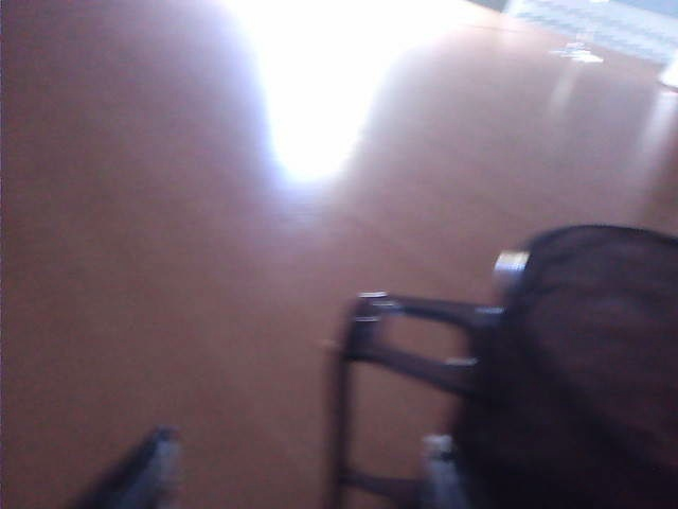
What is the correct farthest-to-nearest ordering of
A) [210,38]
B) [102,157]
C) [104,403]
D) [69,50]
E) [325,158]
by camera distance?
1. [210,38]
2. [69,50]
3. [325,158]
4. [102,157]
5. [104,403]

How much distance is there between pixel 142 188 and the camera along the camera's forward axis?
285mm

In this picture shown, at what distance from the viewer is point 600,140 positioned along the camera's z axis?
489 mm

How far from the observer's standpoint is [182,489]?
0.487 feet

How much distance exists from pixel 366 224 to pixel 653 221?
222mm

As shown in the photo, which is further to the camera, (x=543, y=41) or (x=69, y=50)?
(x=543, y=41)

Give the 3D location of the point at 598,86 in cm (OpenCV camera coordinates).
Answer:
(35.2, -23.8, 68.1)

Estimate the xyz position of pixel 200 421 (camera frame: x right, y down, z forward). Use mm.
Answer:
(-51, 58, 168)

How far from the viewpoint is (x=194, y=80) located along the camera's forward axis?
452 mm

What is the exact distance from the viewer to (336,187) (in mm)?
324

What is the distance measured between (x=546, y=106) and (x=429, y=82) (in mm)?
136

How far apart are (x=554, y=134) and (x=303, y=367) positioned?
1.321ft

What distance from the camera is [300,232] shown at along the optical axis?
0.273 m

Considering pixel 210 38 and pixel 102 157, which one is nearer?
pixel 102 157

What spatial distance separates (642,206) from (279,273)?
0.297 metres

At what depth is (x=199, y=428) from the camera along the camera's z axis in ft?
0.543

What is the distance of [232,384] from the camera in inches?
7.17
